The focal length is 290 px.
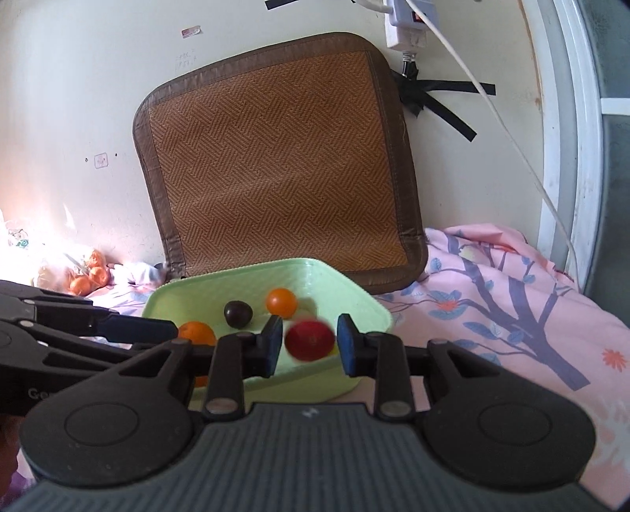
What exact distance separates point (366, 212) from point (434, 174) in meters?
0.117

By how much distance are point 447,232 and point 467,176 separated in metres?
0.090

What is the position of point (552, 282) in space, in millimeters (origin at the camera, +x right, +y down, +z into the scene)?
(297, 36, 263)

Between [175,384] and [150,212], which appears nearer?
[175,384]

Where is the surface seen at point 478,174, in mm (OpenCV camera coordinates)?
(255, -117, 374)

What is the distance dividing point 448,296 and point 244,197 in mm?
283

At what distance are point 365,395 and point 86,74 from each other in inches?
24.42

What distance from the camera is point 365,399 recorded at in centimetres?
17.5

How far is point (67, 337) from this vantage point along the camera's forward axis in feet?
0.283

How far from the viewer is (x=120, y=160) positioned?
39.1 cm

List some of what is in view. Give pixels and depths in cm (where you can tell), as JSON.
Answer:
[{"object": "blurred red tomato", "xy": [308, 340]}, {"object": "bowl", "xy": [354, 295], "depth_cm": 22.2}]

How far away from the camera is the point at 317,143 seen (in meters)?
0.357

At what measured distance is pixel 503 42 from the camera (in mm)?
296

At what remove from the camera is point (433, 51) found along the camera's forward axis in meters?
0.316

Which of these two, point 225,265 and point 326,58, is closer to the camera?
point 326,58

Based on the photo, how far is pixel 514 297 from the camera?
25.3 centimetres

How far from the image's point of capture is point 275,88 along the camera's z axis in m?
0.334

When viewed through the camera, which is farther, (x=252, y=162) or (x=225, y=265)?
(x=225, y=265)
